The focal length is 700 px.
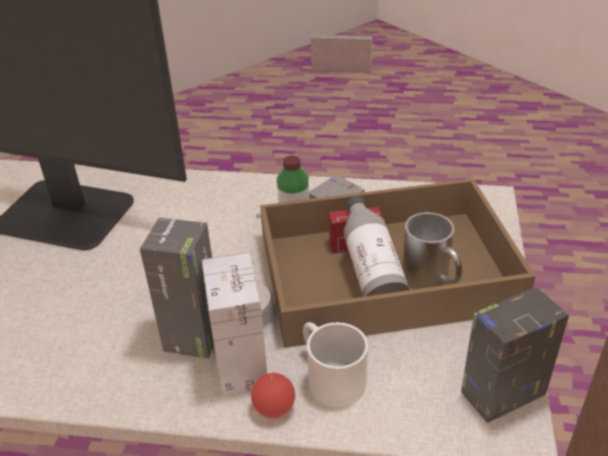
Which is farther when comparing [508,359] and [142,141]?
[142,141]

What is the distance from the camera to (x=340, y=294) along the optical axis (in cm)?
111.8

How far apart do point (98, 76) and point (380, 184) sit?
563 mm

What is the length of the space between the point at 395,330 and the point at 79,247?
570mm

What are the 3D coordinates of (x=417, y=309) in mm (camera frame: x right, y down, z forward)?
(168, 120, 1034)

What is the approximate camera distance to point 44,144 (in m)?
1.209

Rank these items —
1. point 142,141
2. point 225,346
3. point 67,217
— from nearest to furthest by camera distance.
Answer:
point 225,346 → point 142,141 → point 67,217

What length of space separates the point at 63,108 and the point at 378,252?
56.5cm

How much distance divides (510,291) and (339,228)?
29.2 centimetres

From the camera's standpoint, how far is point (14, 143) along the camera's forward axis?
48.42 inches

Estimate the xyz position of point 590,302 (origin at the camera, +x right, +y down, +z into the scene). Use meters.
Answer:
(0.987, 0.257, 2.410)

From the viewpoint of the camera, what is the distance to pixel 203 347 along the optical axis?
101.1 centimetres

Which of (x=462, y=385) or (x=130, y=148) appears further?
(x=130, y=148)

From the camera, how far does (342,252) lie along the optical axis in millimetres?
1196

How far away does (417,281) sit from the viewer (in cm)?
110.9

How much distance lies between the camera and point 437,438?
0.908 metres

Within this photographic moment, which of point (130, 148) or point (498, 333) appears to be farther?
point (130, 148)

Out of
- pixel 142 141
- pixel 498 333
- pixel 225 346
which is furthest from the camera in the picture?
pixel 142 141

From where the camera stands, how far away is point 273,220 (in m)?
1.207

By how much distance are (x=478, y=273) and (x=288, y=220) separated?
33.2 cm

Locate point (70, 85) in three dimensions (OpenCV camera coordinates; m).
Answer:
(-0.371, -0.226, 1.111)

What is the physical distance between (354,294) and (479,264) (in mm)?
221

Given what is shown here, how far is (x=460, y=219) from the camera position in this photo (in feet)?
4.131
